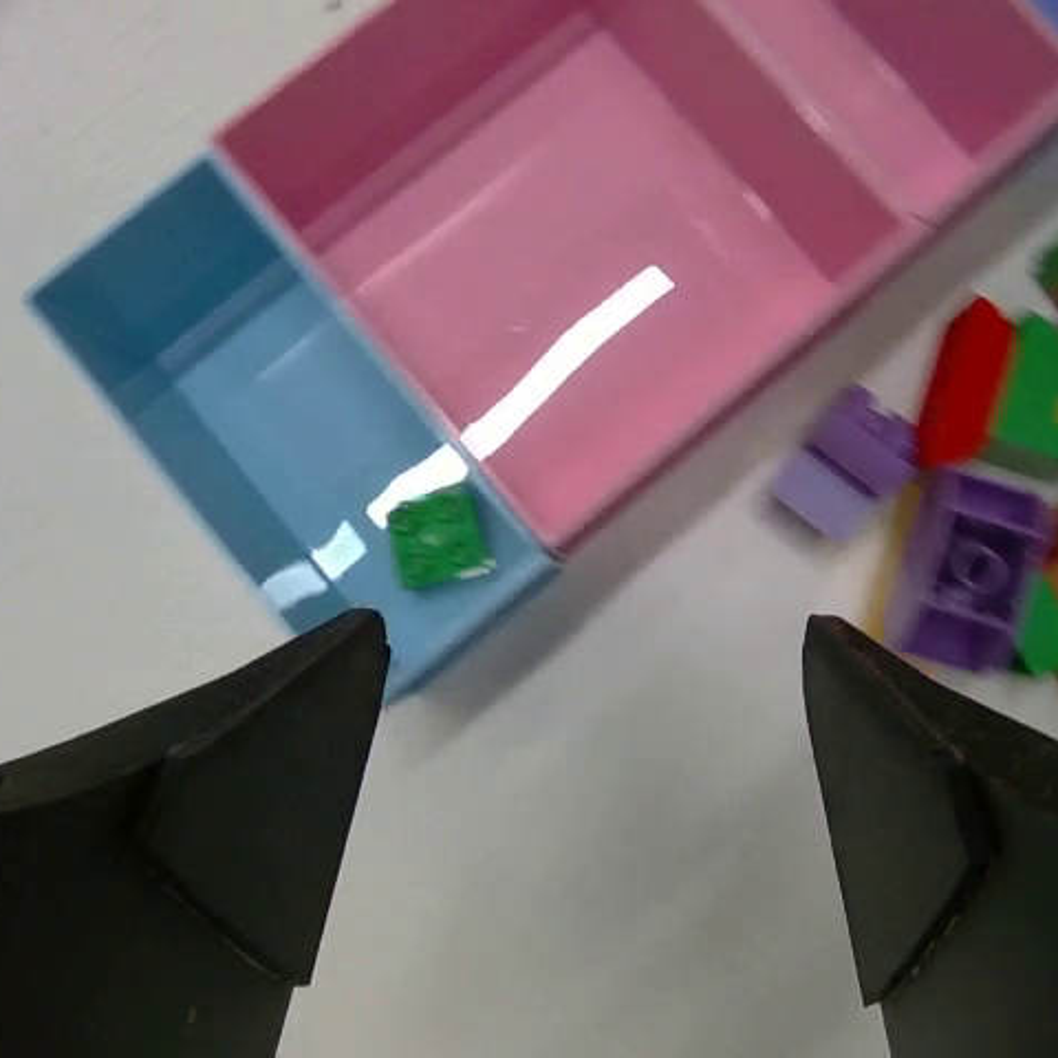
(1) i need the depth for the light blue bin
Answer in mm. Tell me briefly.
Solution: Its depth is about 322 millimeters.
(2) i need the depth for the green lego
Answer in mm. Tell me briefly.
Solution: Its depth is about 306 millimeters.
(3) Tell me the width of the green lego in the real world. Answer in mm. Tell me briefly.
Solution: Around 34 millimeters, I'd say.
